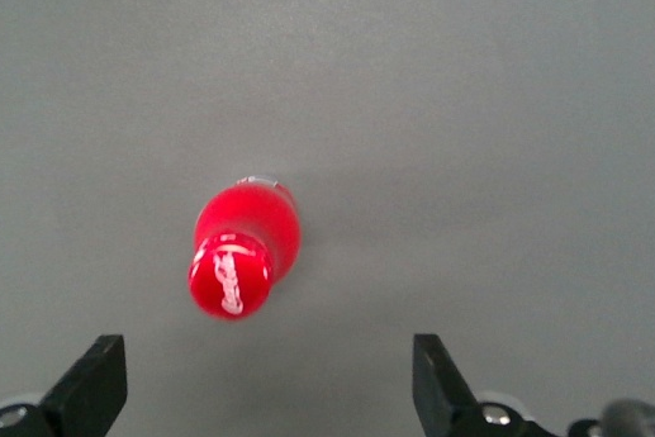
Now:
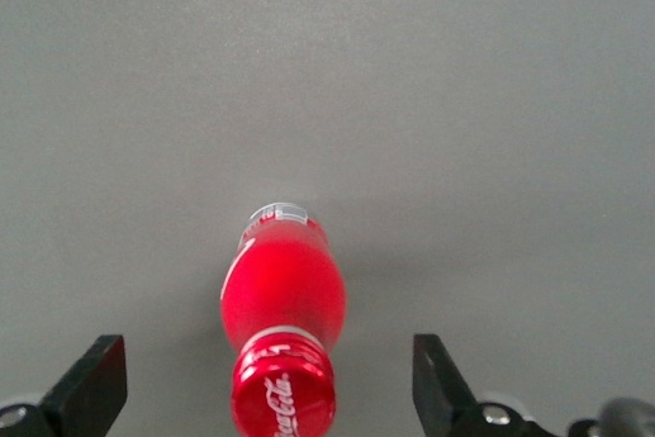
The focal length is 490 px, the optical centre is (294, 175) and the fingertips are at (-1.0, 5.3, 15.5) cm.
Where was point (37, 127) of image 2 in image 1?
[41, 110]
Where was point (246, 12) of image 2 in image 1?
[224, 7]
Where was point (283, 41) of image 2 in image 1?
[256, 32]
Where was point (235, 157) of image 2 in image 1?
[216, 135]
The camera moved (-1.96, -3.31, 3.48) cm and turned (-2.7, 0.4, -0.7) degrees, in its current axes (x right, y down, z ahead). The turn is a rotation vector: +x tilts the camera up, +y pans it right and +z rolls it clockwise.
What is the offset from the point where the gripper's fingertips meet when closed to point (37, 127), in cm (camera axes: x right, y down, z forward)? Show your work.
Same point in image 1: (41, 110)
Lens distortion: small
Corrected for the turn = (41, 110) rotated by (2.7, -0.4, 0.7) degrees = (36, 83)
Disparity in y = 83 - 127 = -44 px
Pixels from centre = 83 - 175 = -92 px
Depth = (focal length × move down - pixels from centre × move ahead) / disparity = (490 × (-3.31) - (-92) × 3.48) / (-44) = (-1621.9 - (-320.16)) / (-44) = -1301.74 / (-44) = 29.6 cm
Right of the camera = (x - centre x) × depth / focal length = (37 - 294) × 29.6 / 490 = -15.5 cm
Down from the camera = (y - centre y) × depth / focal length = (127 - 175) × 29.6 / 490 = -2.9 cm
Offset = (right, down, depth) - fingertips = (-15.5, -2.9, 29.6) - (-1.0, 5.3, 15.5) = (-14.5, -8.2, 14.1) cm
Between the fingers? no
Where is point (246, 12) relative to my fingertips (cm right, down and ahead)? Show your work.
Same point in image 1: (224, 7)
Lens distortion: small
Corrected for the turn = (224, 7) rotated by (2.7, -0.4, 0.7) degrees = (221, -20)
Disparity in y = -20 - 12 = -32 px
Pixels from centre = -20 - 175 = -195 px
Depth = (focal length × move down - pixels from centre × move ahead) / disparity = (490 × (-3.31) - (-195) × 3.48) / (-32) = (-1621.9 - (-678.6)) / (-32) = -943.3 / (-32) = 29.5 cm
Right of the camera = (x - centre x) × depth / focal length = (246 - 294) × 29.5 / 490 = -2.9 cm
Down from the camera = (y - centre y) × depth / focal length = (12 - 175) × 29.5 / 490 = -9.8 cm
Offset = (right, down, depth) - fingertips = (-2.9, -9.8, 29.5) - (-1.0, 5.3, 15.5) = (-1.9, -15.1, 14.0) cm
Between the fingers? no
